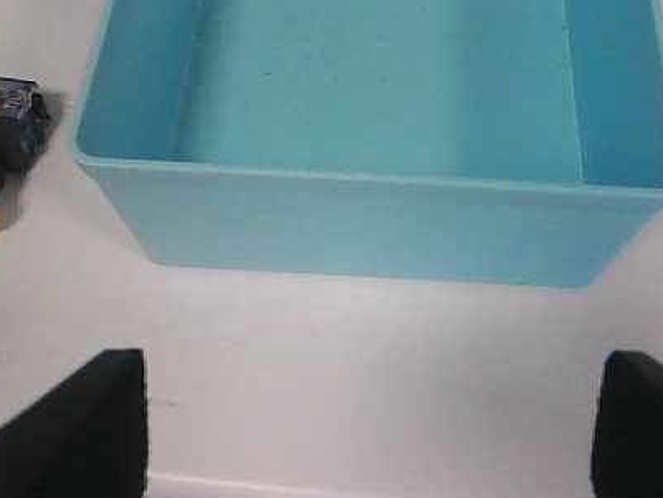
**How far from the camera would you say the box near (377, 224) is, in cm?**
34.5 centimeters or so.

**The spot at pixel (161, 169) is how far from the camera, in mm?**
310 millimeters.

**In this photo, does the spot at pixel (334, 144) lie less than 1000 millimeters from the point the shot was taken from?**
Yes

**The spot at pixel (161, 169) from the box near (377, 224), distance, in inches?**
About 3.7 inches, straight-line.

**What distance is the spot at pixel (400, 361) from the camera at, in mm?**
383 millimeters, roughly.

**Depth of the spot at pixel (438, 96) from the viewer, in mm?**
Maybe 452 millimeters.

